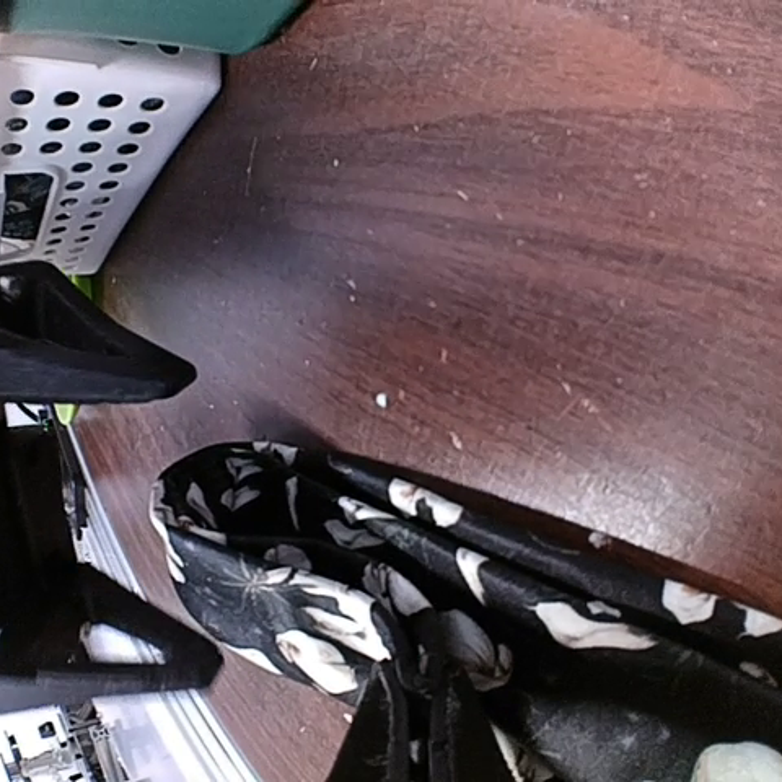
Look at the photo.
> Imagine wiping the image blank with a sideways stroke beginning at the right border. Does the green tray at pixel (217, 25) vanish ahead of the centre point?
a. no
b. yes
a. no
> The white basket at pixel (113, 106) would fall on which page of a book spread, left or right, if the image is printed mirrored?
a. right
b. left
a. right
